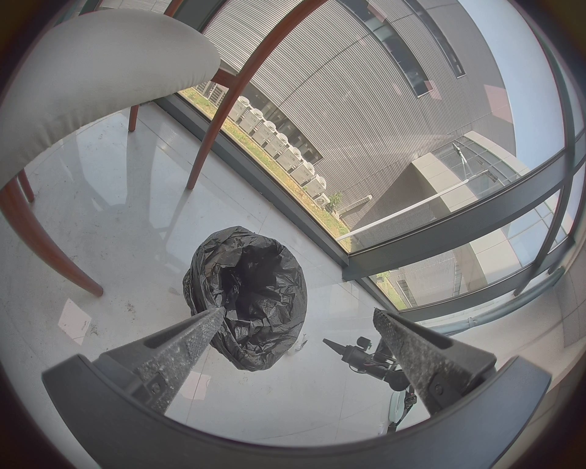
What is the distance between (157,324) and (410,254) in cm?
109.2

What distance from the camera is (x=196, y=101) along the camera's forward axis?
50.3 cm

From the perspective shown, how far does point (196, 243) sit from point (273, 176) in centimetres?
47.8

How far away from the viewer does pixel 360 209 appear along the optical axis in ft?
2.563

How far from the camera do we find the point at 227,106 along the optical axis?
0.837 ft

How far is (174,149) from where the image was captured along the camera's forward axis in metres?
0.466

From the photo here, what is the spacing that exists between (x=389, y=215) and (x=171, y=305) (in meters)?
0.988

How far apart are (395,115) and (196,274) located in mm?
756

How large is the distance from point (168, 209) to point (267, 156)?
1.526 feet

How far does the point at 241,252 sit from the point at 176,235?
0.918ft

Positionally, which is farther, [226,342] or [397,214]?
[397,214]

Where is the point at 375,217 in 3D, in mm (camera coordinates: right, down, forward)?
(444, -92, 797)

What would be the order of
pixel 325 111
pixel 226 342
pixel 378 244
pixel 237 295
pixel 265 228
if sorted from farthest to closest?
pixel 378 244
pixel 265 228
pixel 325 111
pixel 237 295
pixel 226 342

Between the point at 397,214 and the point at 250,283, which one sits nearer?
the point at 250,283

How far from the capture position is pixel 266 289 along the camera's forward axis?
31.0 cm

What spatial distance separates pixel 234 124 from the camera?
1.889ft

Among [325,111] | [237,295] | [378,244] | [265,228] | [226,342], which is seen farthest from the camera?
[378,244]

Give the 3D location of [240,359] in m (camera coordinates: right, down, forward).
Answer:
(-0.076, 0.181, 0.187)

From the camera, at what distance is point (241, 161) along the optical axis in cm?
63.8

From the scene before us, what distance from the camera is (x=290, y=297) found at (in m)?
0.296

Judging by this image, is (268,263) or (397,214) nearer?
(268,263)

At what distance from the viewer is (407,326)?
6.0cm

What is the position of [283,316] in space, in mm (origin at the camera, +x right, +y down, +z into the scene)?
(-17, 148, 268)
